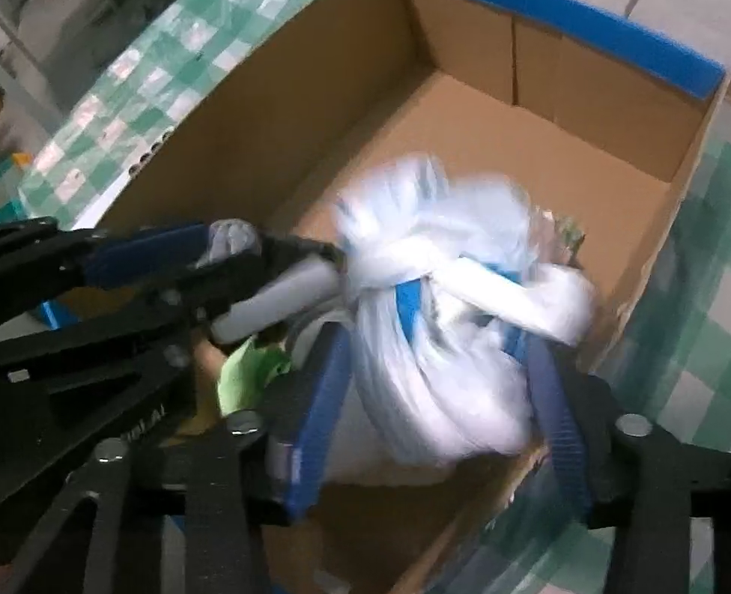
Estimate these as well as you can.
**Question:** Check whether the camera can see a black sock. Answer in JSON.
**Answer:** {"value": false}

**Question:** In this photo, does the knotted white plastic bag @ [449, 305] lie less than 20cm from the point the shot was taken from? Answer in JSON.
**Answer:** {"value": true}

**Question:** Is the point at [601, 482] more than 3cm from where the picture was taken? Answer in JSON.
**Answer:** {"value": true}

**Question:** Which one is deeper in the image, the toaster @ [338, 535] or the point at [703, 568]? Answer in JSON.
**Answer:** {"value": null}

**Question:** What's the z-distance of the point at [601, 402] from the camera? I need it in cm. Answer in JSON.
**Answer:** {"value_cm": 8.4}

